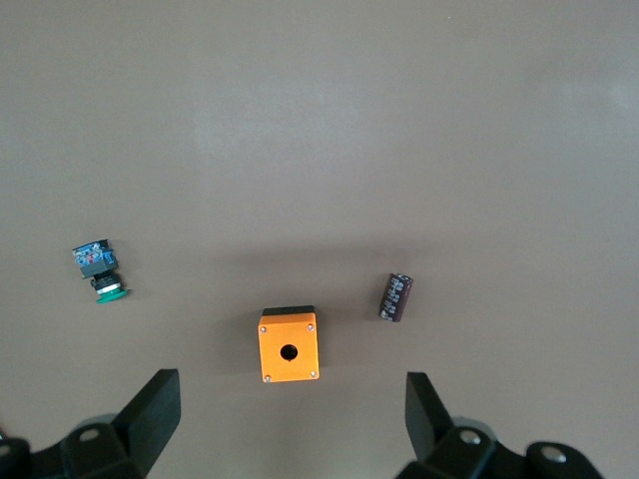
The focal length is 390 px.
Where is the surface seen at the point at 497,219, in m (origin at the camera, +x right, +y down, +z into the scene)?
(0.243, -0.030, 0.532)

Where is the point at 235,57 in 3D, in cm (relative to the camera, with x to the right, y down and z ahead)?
(-10.9, -23.0, 48.0)

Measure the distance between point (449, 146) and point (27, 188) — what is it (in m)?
0.554

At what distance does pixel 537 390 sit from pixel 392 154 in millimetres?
420

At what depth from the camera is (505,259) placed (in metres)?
0.543

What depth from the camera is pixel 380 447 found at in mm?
585

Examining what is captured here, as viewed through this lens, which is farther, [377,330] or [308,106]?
[377,330]

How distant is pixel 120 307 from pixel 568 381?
0.665 meters

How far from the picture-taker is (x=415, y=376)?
5.53 inches

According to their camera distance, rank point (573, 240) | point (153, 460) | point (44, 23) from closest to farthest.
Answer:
point (153, 460), point (44, 23), point (573, 240)

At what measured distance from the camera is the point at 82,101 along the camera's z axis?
480 mm

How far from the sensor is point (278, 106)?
49.2cm

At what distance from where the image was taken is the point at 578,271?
0.551m

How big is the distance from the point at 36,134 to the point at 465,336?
63.7 cm

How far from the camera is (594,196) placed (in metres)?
0.533

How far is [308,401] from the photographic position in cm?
56.6

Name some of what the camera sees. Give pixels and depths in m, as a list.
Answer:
- button [98,272]: 0.488 m

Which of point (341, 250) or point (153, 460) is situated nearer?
point (153, 460)
